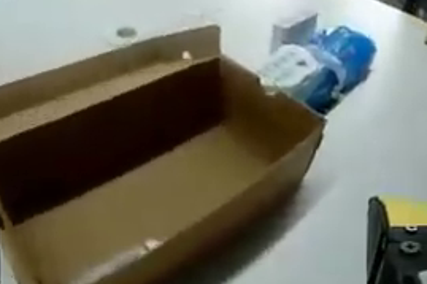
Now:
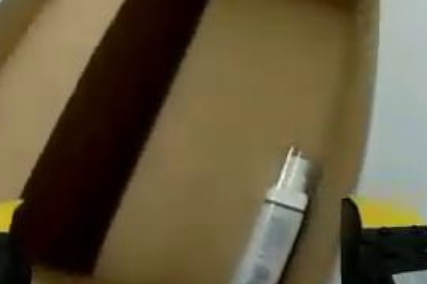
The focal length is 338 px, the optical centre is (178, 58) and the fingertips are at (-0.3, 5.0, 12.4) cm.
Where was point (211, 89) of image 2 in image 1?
[163, 178]
